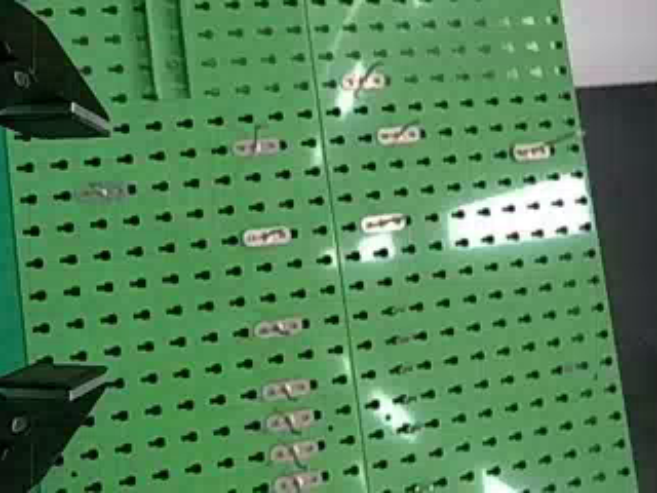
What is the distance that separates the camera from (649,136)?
1063 millimetres

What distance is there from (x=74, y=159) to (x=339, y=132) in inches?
18.86

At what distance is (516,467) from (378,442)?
0.939 ft

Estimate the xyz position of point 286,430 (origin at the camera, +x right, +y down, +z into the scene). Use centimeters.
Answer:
(-7.6, 33.1, 79.1)

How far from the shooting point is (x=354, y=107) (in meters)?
0.859

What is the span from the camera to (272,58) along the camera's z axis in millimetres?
835

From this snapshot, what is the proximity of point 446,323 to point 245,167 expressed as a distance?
1.583 ft

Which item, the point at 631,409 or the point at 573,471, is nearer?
the point at 573,471

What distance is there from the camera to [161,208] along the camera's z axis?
0.771 m

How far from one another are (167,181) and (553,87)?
803 millimetres

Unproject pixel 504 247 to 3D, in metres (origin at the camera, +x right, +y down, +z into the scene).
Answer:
(0.347, 0.002, 0.900)

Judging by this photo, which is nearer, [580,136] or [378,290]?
[378,290]

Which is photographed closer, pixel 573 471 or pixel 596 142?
pixel 573 471

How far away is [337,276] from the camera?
0.827 m

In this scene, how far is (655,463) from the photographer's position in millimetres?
1049

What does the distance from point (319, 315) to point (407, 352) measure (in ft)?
0.605

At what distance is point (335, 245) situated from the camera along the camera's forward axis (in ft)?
2.724

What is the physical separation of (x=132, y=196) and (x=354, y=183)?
40.5 centimetres

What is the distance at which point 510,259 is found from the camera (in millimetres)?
901

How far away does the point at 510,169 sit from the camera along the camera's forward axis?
91.5 cm

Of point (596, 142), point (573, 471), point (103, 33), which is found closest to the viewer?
point (103, 33)

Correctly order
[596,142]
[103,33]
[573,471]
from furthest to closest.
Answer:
1. [596,142]
2. [573,471]
3. [103,33]

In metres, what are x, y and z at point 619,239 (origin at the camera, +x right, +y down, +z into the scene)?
(0.651, -0.016, 1.031)
